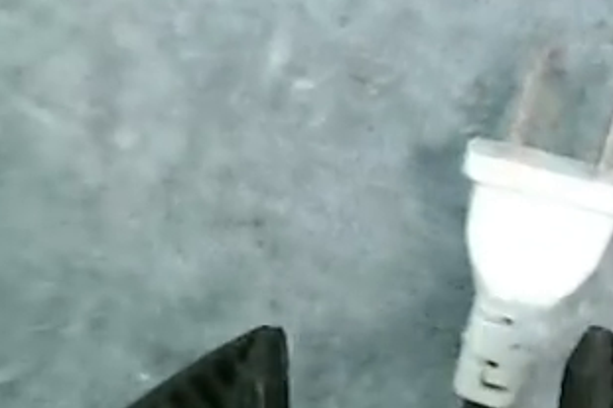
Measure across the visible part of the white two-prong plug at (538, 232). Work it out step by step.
Actual size: about 2.2 cm
Endpoints: (467, 230), (611, 235)
Size in pixels = sqrt((611 - 467)^2 + (235 - 230)^2) = 144 px
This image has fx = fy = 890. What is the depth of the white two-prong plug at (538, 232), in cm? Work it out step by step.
Depth = focal length * actual size / size in pixels = 890 * 2.2 / 144 = 13.6 cm
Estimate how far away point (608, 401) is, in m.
0.107
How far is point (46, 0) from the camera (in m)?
0.147
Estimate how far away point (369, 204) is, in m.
0.149
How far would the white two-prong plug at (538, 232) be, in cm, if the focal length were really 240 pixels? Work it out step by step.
Depth = focal length * actual size / size in pixels = 240 * 2.2 / 144 = 3.7 cm
